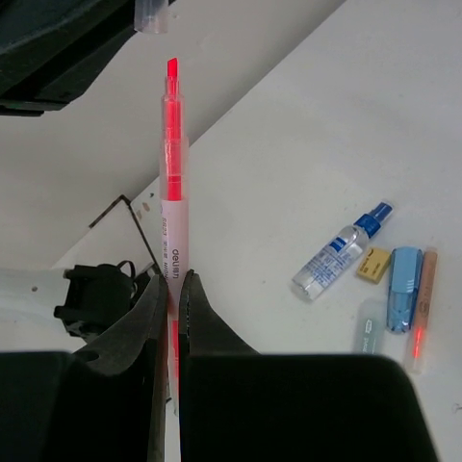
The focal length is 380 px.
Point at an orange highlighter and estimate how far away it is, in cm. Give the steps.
Location: (428, 267)
Edges: (412, 371), (430, 249)
Size in pixels = √((430 − 412)² + (371 − 249)²) = 123 px
Actual size ≈ 11.6 cm
Depth = focal length × actual size ÷ size in pixels = 380 × 11.6 ÷ 123 = 35.8 cm
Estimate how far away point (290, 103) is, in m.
0.59
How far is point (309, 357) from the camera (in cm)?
3.4
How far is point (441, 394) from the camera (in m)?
0.31
